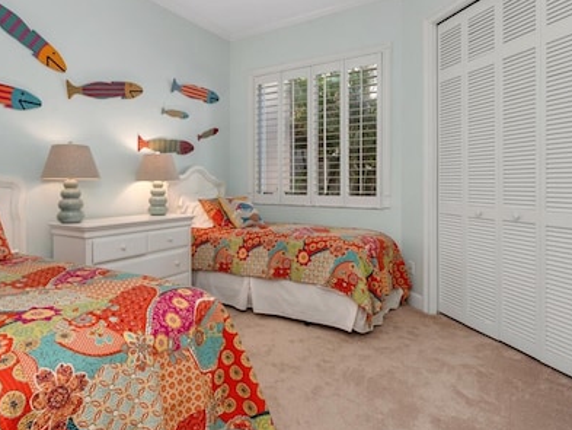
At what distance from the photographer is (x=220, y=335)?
1.53 meters

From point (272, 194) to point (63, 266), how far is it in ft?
9.20

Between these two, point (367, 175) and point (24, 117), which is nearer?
point (24, 117)

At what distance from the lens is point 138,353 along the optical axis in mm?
1192

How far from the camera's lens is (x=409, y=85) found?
3541 mm

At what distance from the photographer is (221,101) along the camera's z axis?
4.47 metres

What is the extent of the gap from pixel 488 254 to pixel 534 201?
20.7 inches

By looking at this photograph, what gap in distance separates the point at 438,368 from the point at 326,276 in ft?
2.90

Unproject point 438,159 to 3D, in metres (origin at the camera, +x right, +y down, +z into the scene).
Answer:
(1.22, -0.47, 3.37)

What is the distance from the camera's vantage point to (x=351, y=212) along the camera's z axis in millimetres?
4011

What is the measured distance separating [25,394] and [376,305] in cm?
243

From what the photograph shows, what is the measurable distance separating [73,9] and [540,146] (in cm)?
332

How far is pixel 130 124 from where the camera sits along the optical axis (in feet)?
10.8

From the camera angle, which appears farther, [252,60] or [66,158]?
[252,60]

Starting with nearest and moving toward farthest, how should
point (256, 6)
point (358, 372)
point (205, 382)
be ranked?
point (205, 382)
point (358, 372)
point (256, 6)

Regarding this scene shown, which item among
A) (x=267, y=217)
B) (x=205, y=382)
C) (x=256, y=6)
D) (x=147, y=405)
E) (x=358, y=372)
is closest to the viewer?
(x=147, y=405)

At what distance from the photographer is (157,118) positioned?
141 inches

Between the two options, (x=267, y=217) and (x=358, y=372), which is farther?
(x=267, y=217)

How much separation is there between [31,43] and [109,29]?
2.46 feet

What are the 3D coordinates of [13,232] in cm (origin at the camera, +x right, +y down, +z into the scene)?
(-178, 11, 239)

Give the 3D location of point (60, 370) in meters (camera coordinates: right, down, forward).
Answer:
(-0.59, 0.40, 0.99)

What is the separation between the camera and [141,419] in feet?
3.78

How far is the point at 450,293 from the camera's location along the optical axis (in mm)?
3315
